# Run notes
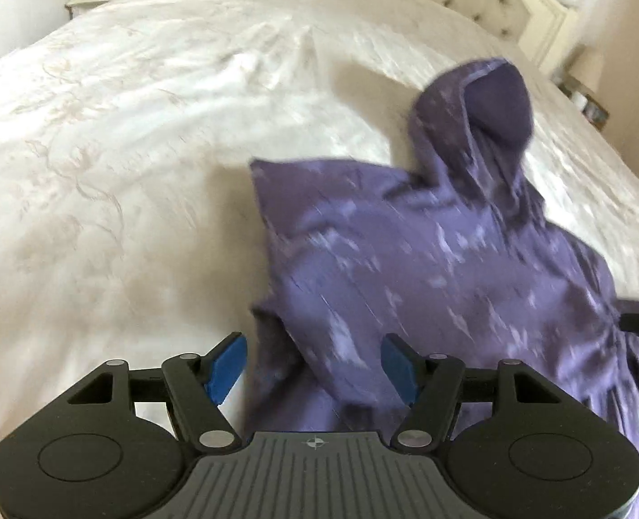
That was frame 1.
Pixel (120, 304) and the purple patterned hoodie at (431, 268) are 21.5 centimeters apart.
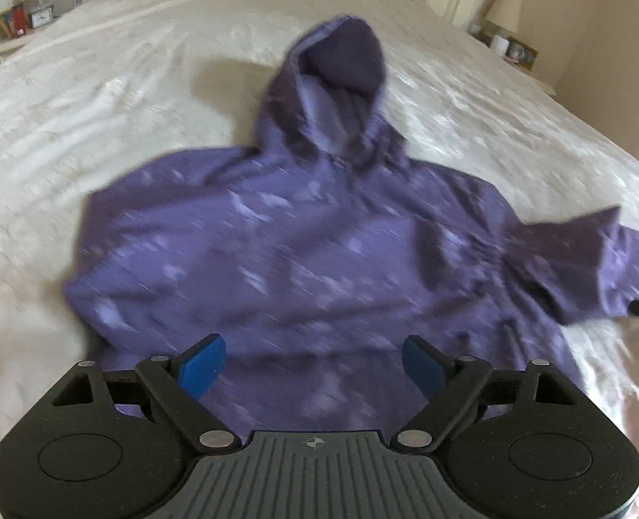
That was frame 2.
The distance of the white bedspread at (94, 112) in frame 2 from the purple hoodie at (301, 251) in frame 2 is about 36.4 centimeters.
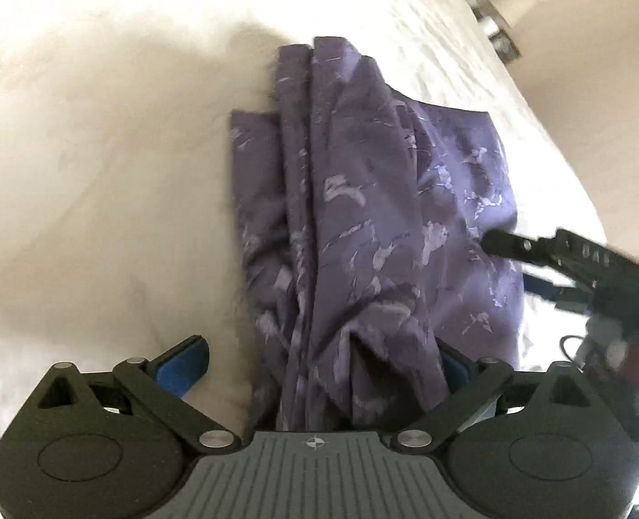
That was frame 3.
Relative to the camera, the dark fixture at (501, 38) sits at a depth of 114.0 centimeters.
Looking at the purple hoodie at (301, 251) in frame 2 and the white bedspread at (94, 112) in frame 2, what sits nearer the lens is the purple hoodie.
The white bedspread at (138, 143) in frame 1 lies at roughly 24.4 centimeters from the camera.
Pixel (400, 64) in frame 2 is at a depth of 62.0 centimeters.
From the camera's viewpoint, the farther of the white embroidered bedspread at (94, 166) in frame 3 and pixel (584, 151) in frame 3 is pixel (584, 151) in frame 3.
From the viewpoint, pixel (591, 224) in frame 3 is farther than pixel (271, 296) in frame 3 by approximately 34.6 centimeters.
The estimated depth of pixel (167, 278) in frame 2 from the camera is 23.1 centimeters.
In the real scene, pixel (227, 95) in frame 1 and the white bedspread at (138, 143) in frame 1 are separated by 13.6 centimeters, point to point.
